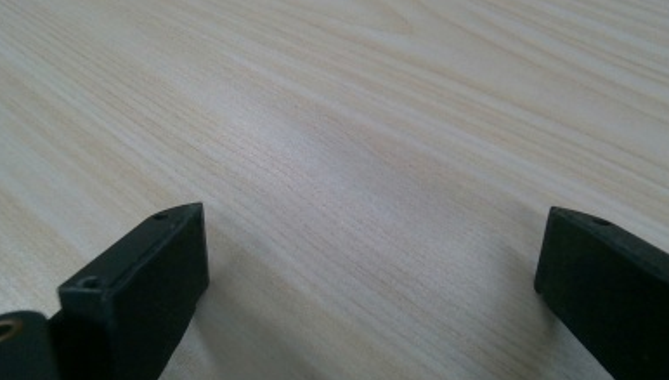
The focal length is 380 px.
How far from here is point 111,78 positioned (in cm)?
13.5

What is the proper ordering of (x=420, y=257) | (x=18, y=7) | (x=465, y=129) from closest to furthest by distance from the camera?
(x=420, y=257) < (x=465, y=129) < (x=18, y=7)

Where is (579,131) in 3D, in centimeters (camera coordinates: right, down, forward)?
(8.1, -1.9, 12.4)

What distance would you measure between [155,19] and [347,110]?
0.089 meters

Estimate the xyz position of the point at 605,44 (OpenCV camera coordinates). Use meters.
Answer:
(0.104, -0.056, 0.143)

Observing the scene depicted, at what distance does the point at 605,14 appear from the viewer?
0.151m

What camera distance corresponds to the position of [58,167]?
117mm

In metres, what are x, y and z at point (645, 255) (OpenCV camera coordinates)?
(0.052, 0.011, 0.063)

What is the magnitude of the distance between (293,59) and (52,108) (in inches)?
3.33

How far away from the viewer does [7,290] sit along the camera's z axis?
0.322 ft

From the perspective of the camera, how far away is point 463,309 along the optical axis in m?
0.096

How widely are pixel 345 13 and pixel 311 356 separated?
12.8cm

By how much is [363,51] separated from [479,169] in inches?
2.44

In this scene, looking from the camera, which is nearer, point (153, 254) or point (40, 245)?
point (153, 254)

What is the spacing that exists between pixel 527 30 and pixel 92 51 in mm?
167

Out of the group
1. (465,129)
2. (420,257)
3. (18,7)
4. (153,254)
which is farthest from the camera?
(18,7)

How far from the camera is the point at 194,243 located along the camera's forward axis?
0.258 ft

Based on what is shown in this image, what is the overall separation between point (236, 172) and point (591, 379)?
0.107 metres

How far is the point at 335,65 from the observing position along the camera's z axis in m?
0.138

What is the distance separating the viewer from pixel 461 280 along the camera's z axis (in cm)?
10.0

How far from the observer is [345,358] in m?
0.091

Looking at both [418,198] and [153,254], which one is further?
[418,198]

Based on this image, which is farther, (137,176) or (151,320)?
(137,176)
